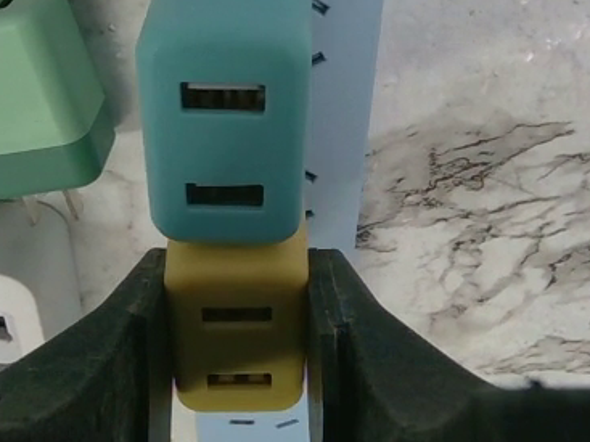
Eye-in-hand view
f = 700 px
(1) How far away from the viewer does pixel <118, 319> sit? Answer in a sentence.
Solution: Pixel <118, 319> is at a depth of 10.2cm.
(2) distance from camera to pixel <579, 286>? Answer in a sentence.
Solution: The estimated depth of pixel <579, 286> from the camera is 22.8cm.
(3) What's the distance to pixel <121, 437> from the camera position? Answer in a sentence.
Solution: The distance between the camera and pixel <121, 437> comes out to 7.6cm.
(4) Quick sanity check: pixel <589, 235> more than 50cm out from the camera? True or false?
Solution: false
